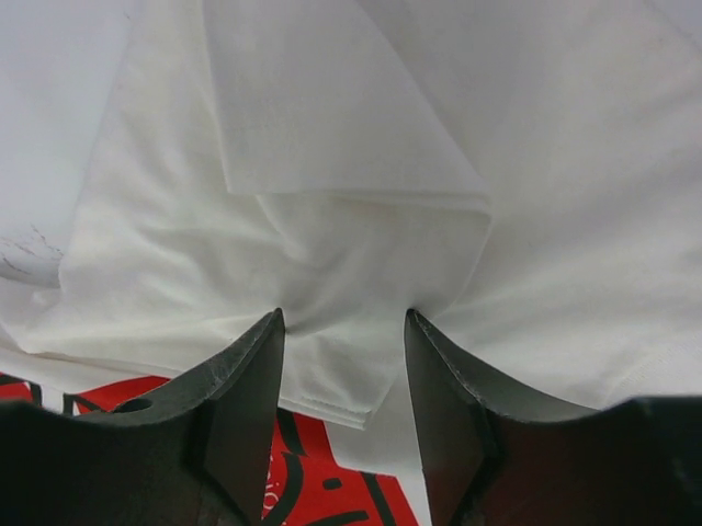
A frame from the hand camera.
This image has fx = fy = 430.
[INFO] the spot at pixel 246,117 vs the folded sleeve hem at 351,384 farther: folded sleeve hem at 351,384
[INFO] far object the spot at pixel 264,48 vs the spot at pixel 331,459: spot at pixel 331,459
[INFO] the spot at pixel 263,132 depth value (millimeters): 142
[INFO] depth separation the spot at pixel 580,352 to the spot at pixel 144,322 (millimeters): 48
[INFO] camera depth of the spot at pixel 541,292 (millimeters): 137
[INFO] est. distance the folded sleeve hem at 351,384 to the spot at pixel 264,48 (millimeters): 129
